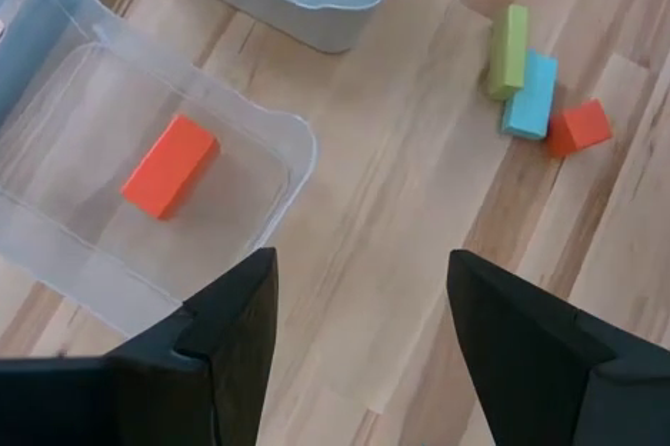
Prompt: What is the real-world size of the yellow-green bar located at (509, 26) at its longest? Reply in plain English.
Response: The longest visible dimension of the yellow-green bar located at (509, 26) is 6.8 cm.

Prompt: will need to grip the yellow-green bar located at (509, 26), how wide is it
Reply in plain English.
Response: To grasp the yellow-green bar located at (509, 26), the gripper must open about 2.6 cm.

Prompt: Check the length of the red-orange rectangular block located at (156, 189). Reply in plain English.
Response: Lengthwise, the red-orange rectangular block located at (156, 189) comes in at around 6.1 cm.

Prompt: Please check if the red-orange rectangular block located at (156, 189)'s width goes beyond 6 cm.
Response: Nope.

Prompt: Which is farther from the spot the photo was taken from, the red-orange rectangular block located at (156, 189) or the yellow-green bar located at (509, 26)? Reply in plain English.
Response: Of the two, the red-orange rectangular block located at (156, 189) and the yellow-green bar located at (509, 26), the farther is the yellow-green bar.

